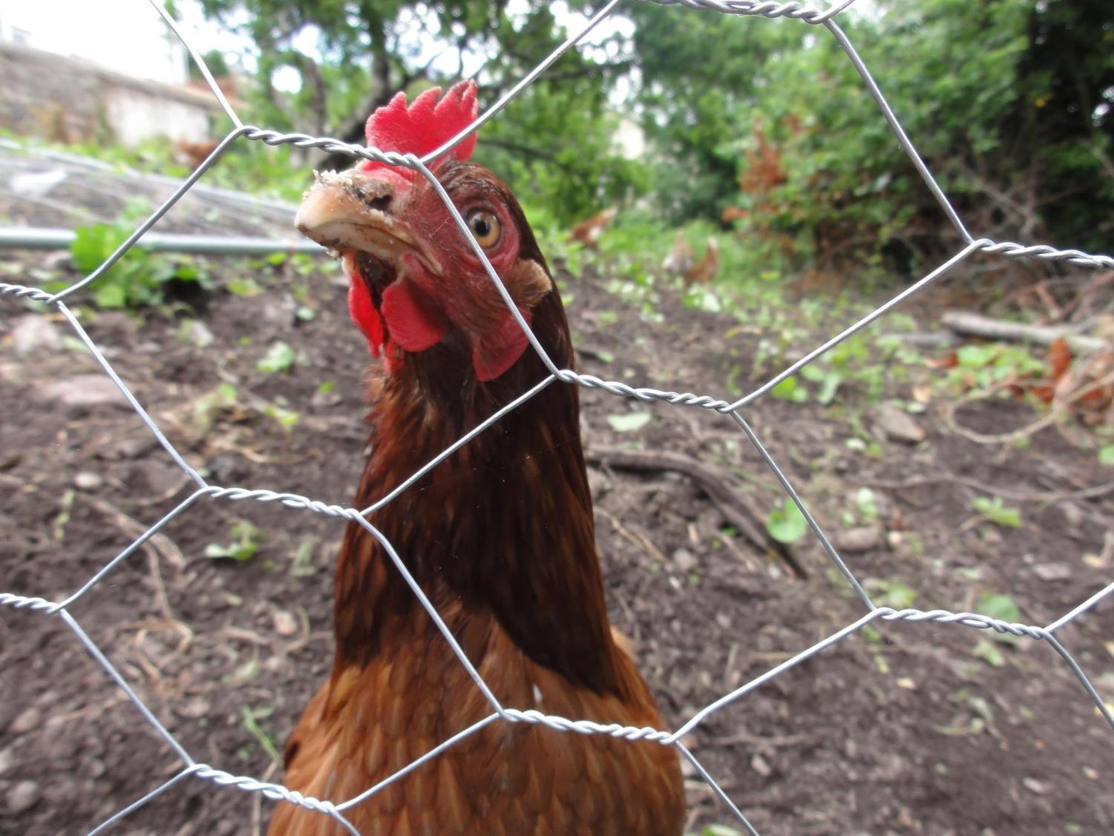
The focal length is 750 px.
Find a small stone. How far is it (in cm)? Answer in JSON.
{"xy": [84, 391], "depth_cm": 73.7}
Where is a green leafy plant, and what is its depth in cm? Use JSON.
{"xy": [131, 266], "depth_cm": 86.6}
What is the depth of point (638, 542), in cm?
76.0
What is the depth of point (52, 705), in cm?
52.0
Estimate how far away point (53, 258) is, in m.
0.869
